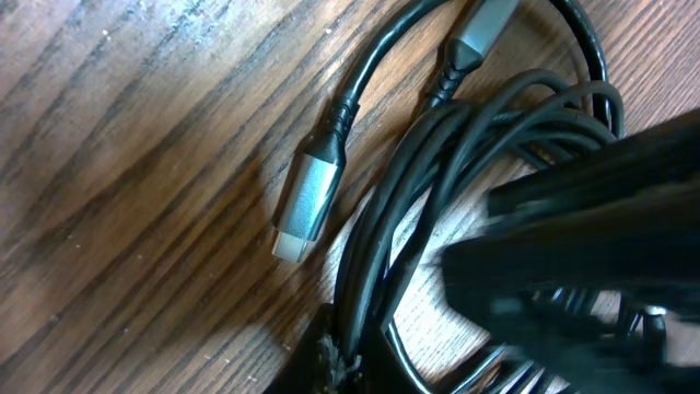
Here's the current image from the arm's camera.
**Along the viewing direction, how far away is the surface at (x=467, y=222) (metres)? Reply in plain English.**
Relative to the camera, the surface at (x=467, y=222) sits at a depth of 0.118 metres.

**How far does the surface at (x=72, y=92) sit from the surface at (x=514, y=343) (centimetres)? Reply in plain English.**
From the surface at (x=514, y=343) to the surface at (x=72, y=92) it is 10.2 centimetres.

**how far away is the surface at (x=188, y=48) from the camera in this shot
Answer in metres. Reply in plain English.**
The surface at (x=188, y=48) lies at roughly 0.076 metres from the camera.

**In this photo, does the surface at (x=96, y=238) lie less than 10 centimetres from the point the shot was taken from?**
yes

